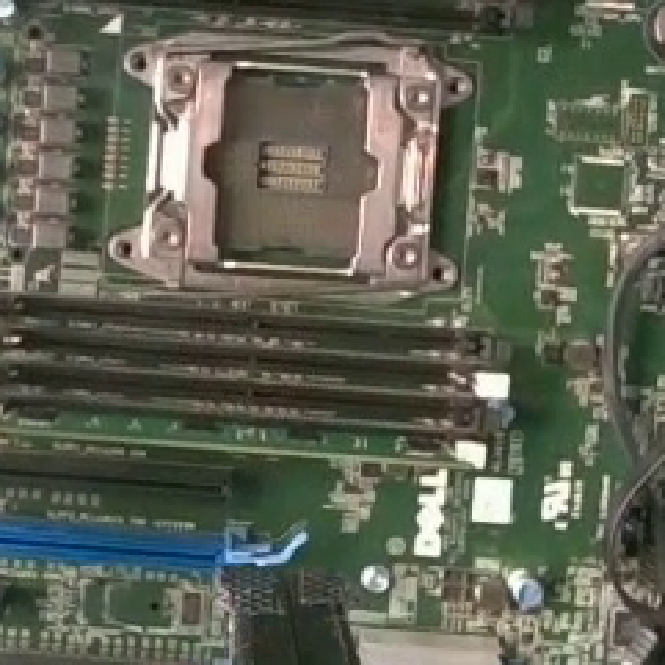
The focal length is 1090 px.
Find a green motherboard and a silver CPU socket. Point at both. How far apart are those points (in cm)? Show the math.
Green motherboard: at (611, 177), depth ≈ 33.0 cm
Silver CPU socket: at (293, 166), depth ≈ 32.9 cm
Difference in the image plane ≈ 9.7 cm
Depth difference = 33.0 − 32.9 = 0.1 cm
Straight-line distance = √(difference in the image plane² + depth difference²) = √(9.7² + 0.1²) = 9.7 cm
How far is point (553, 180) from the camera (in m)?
0.330
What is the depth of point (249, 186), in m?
0.329
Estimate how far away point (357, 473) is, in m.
0.332
